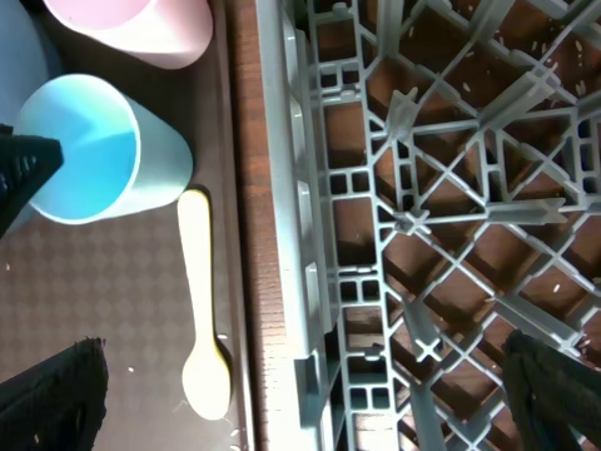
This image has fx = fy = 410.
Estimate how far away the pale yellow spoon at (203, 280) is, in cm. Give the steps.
Physical size ~ 15.6 cm
Edges: (201, 191), (207, 418)
Apparent size = sqrt((207 - 201)**2 + (418 - 191)**2) = 227 px
Depth = focal length * physical size / apparent size = 410 * 15.6 / 227 = 28.2 cm
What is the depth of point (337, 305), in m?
0.246
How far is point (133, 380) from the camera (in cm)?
29.4
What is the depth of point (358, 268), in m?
0.251
